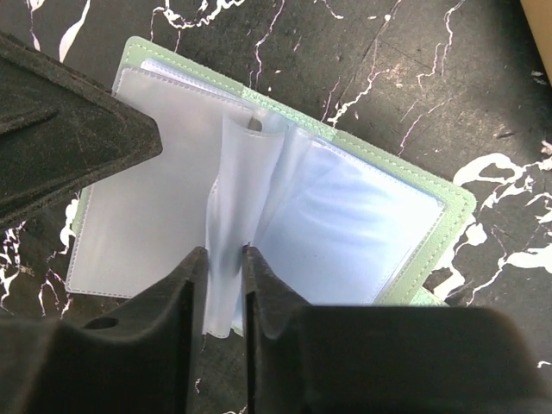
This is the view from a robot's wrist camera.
est. distance the surface at (264,169) to the surface at (379,128):
48 mm
point-to-point distance the surface at (397,27)–the surface at (464,219):
77 mm
the surface at (379,128) z distance from camera:
151 mm
estimated 3D distance, the surface at (392,292) to the surface at (175,81):
128 mm
distance from camera to the surface at (397,27):
142 mm
estimated depth of the surface at (264,169):
149 mm
